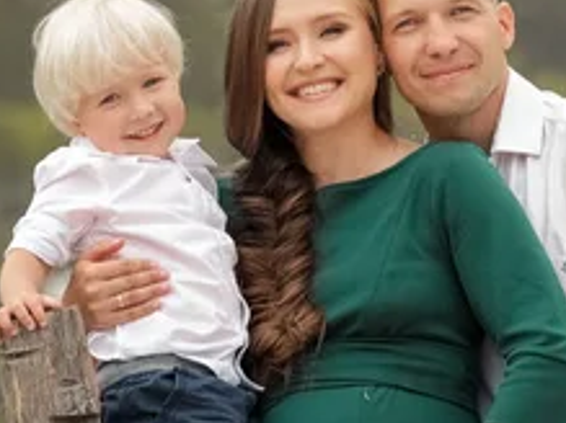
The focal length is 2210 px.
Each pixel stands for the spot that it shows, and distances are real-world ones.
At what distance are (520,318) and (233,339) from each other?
0.39 meters

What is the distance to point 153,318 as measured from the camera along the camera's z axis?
278 cm

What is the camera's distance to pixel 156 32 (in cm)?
292

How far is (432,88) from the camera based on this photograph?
2863 millimetres

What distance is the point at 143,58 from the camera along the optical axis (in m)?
2.91

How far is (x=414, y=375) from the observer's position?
107 inches

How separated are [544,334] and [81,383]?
0.57 metres

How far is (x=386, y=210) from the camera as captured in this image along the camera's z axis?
273 cm

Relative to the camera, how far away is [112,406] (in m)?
2.78

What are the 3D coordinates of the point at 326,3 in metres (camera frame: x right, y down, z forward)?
(0.06, -0.26, 2.81)

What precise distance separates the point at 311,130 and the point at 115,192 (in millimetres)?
286

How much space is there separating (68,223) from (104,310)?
0.16 metres

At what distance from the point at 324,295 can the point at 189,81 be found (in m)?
0.59

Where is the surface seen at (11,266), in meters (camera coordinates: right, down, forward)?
(-0.34, 0.07, 2.79)

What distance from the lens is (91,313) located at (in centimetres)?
281

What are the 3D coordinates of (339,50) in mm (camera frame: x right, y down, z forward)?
(72, -204, 2794)

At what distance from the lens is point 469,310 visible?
2729 mm

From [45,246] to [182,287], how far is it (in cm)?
20
